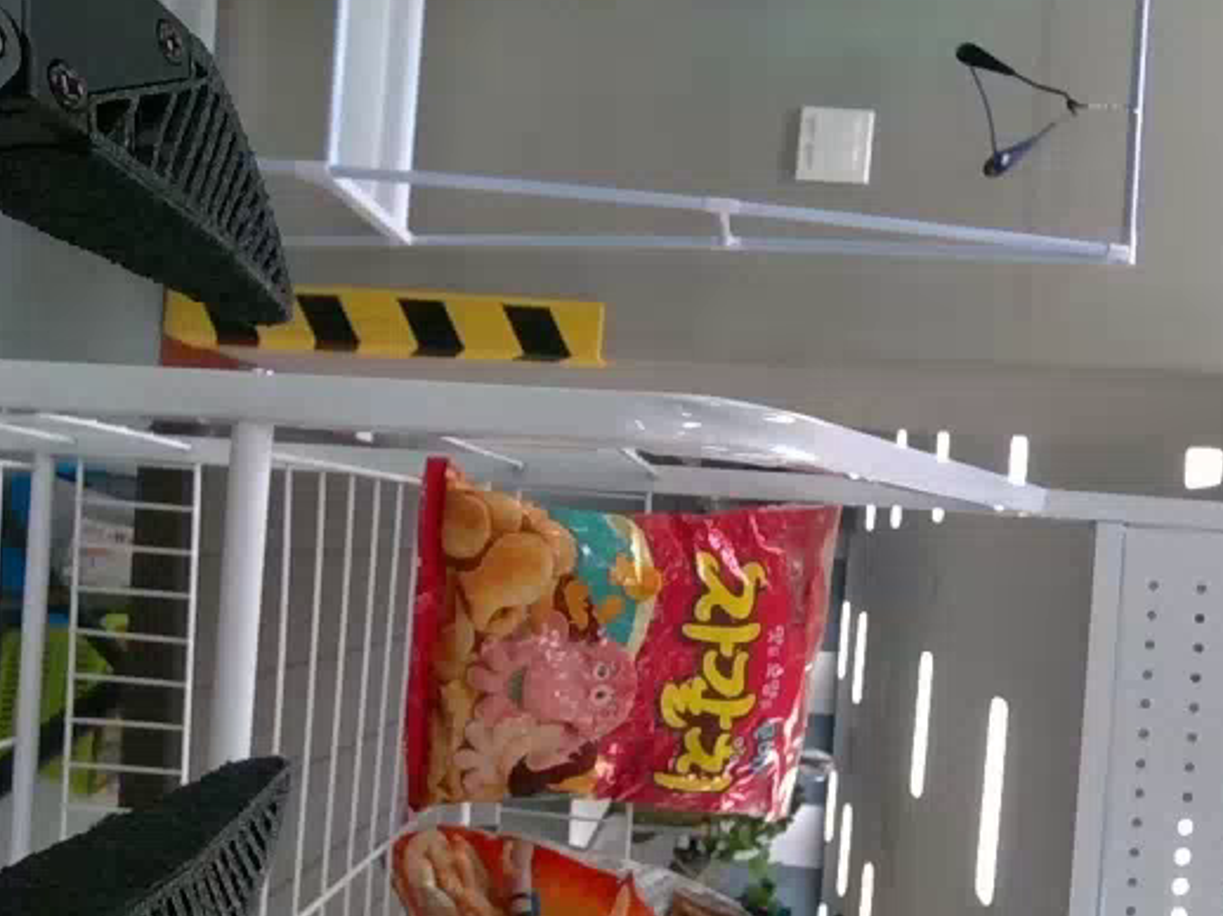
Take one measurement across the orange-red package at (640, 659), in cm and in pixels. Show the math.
Actual span ≈ 20.6 cm
Endpoints: (413, 633), (807, 679)
Span in pixels = √((807 − 413)² + (679 − 633)²) = 397 px
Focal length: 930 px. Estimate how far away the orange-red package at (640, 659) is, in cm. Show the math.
Distance from the camera = focal length × actual span / span in pixels = 930 × 20.6 / 397 = 48.3 cm
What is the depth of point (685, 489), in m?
0.513
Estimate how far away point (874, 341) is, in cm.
150.5
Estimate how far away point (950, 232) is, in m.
1.255
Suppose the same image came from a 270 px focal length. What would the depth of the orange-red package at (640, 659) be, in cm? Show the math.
Distance from the camera = focal length × actual span / span in pixels = 270 × 20.6 / 397 = 14.0 cm
